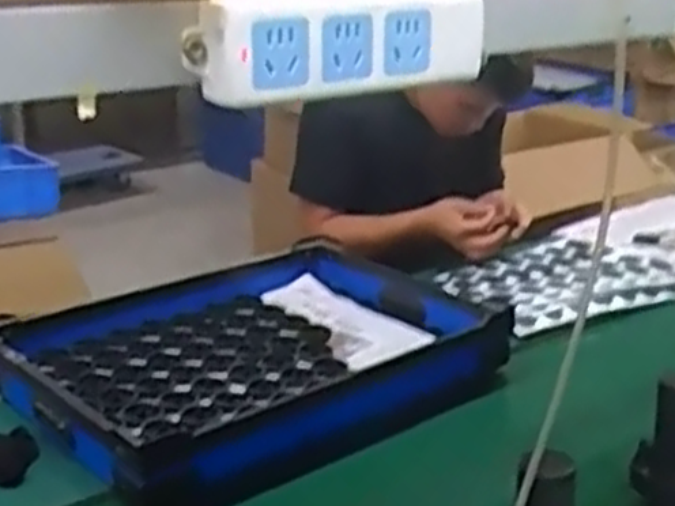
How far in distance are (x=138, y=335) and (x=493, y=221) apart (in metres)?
0.713

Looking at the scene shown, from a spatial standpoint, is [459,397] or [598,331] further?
[598,331]

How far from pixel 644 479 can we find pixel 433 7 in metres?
0.758

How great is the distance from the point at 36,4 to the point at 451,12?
0.753 ft

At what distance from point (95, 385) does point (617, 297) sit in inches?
35.54

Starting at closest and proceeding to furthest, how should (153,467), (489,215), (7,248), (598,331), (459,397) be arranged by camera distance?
1. (153,467)
2. (459,397)
3. (598,331)
4. (489,215)
5. (7,248)

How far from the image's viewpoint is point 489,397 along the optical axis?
1400 millimetres

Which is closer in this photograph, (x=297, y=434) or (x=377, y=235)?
(x=297, y=434)

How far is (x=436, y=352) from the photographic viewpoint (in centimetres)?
137.9

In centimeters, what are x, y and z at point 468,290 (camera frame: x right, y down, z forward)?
(23.0, 6.5, 174.9)

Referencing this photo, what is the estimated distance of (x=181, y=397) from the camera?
4.432 ft

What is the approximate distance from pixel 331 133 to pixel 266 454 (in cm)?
87.4

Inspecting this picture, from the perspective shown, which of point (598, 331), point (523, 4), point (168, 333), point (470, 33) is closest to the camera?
point (470, 33)

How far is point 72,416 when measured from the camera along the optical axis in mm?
1258

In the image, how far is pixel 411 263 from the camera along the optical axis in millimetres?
1954

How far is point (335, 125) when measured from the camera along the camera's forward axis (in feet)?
6.277

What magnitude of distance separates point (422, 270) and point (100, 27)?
1490 mm

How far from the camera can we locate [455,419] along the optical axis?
134.3 cm

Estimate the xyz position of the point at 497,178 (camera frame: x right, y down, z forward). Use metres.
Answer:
(0.344, -0.160, 2.161)

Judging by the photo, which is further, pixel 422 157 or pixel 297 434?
pixel 422 157

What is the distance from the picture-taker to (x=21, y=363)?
1328 millimetres

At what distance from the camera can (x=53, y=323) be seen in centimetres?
148.2

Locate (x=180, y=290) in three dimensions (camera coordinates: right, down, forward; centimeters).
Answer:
(-25.7, 6.2, 166.9)
